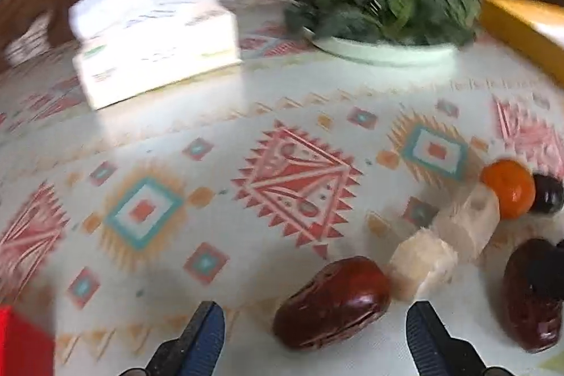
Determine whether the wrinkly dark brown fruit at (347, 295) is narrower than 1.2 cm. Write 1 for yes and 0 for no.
0

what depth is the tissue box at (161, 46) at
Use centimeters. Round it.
~24 cm.

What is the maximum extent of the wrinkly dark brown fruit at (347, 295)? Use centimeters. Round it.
~5 cm.

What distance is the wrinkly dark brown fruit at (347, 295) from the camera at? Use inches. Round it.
~5 in.

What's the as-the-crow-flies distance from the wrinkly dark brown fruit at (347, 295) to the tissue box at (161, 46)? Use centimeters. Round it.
~24 cm.

